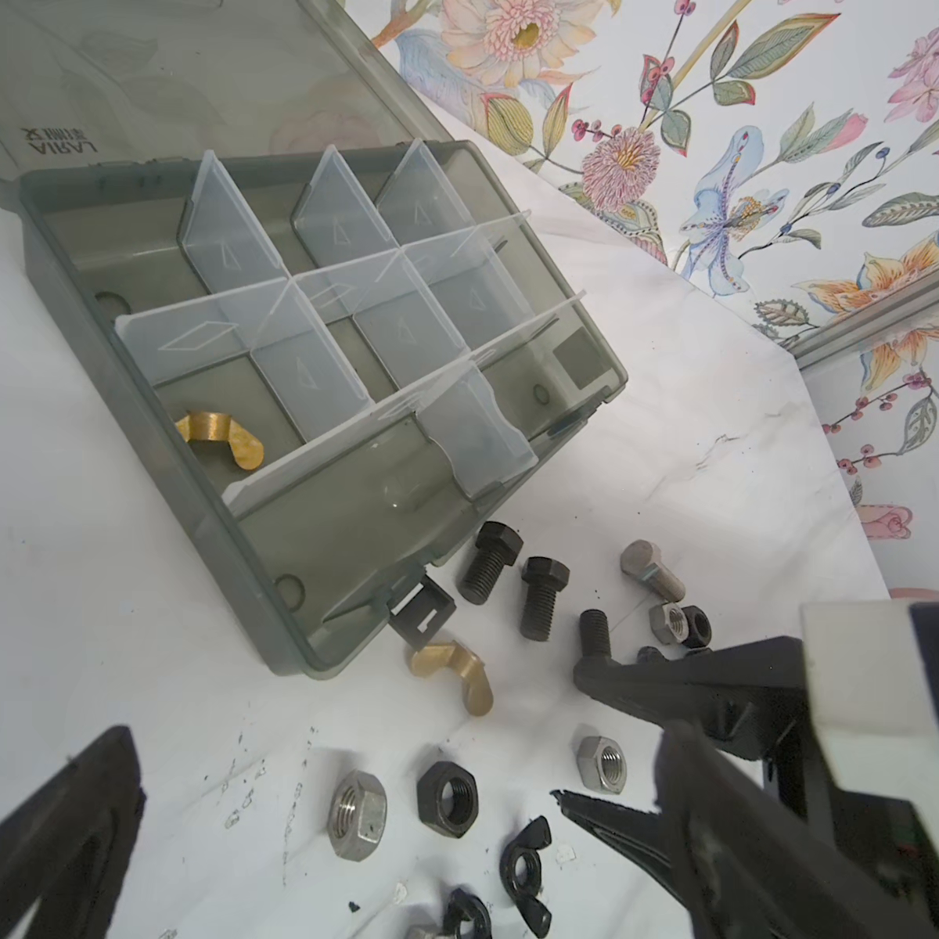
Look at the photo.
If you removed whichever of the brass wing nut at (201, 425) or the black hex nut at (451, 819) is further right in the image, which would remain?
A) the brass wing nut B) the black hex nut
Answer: A
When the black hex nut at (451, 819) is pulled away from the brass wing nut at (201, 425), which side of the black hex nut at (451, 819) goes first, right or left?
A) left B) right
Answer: B
